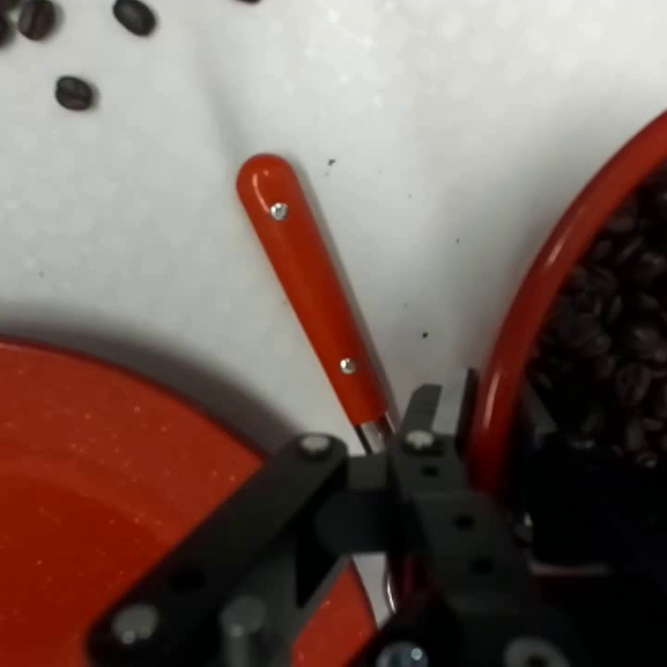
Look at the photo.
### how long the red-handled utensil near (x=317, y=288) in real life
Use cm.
I'd say 8.6cm.

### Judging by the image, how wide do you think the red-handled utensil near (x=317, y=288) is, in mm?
Somewhere near 16mm.

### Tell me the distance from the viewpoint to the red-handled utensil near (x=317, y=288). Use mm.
Its depth is about 198mm.

